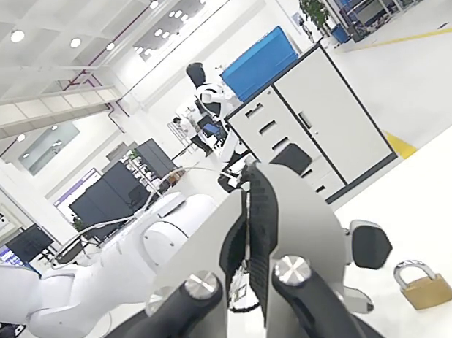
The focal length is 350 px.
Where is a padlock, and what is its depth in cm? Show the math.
Position in the image: (430, 290)
Endpoints: (405, 297), (435, 273)
Span in the image = √((435 − 405)² + (297 − 273)²) = 38 px
Physical span ≈ 4.0 cm
Depth = focal length × physical span ÷ span in the image = 350 × 4.0 ÷ 38 = 36.8 cm
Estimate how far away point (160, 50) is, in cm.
599.6
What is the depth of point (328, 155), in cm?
225.9
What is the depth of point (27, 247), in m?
4.515
